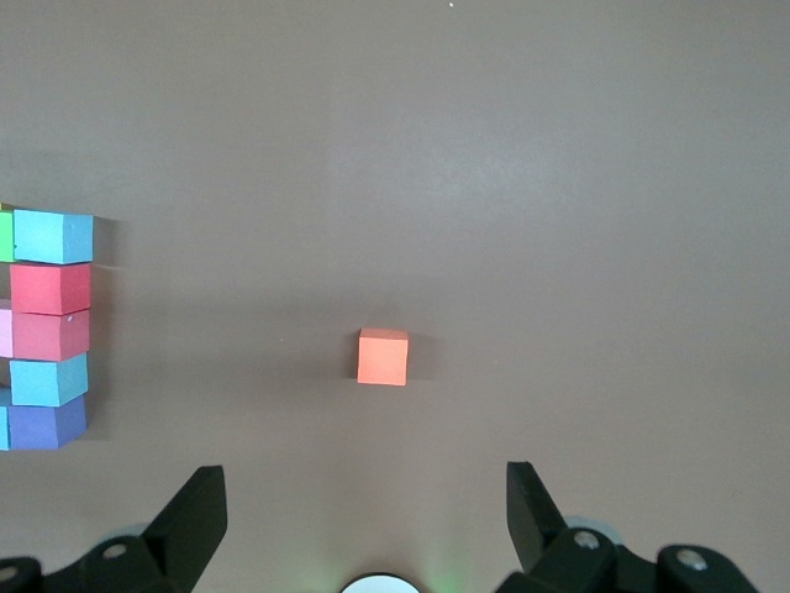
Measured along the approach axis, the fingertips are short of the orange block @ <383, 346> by 437 millimetres.
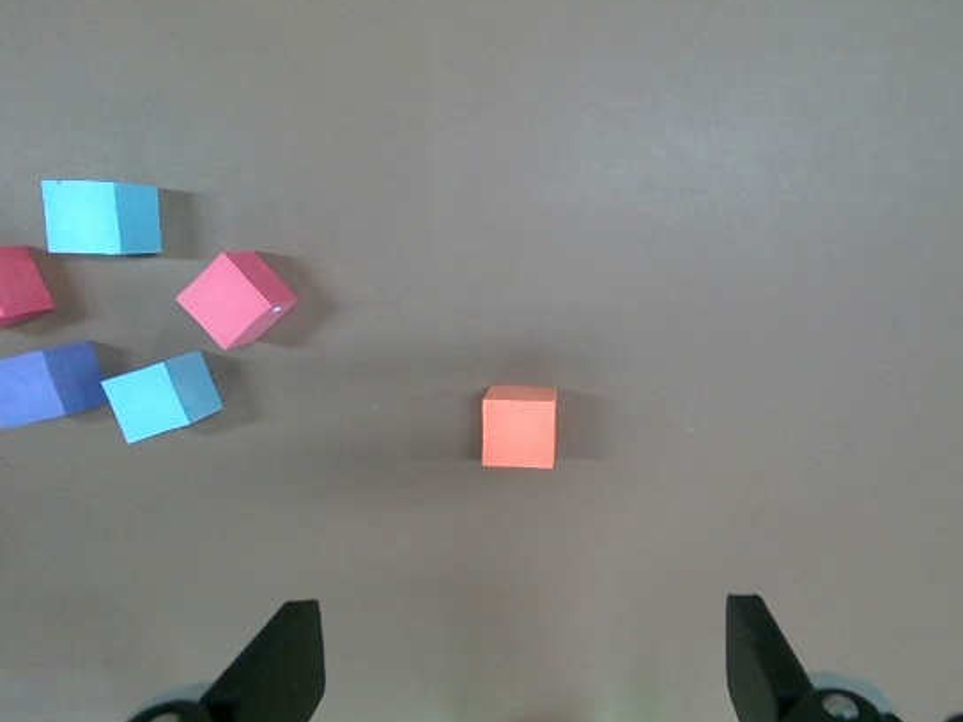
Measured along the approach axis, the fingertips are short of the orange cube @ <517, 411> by 423 millimetres.
